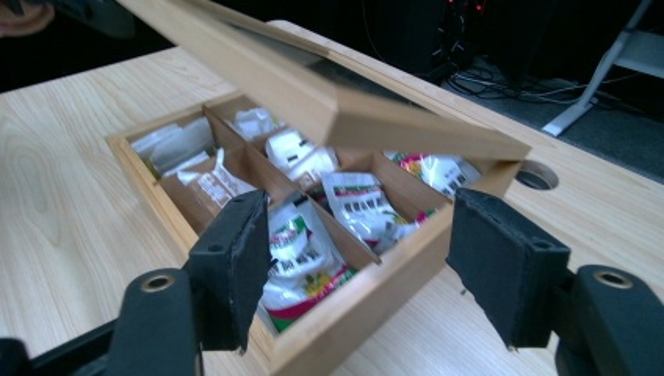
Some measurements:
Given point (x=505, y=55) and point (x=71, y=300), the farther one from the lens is point (x=505, y=55).
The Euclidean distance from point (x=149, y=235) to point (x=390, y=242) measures 8.2 in.
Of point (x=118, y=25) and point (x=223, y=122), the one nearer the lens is point (x=118, y=25).
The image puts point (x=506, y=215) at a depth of 3.2 in.
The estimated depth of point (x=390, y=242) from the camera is 8.3 in.
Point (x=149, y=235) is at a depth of 11.4 in.
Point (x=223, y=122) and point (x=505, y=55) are 71.7 in apart.
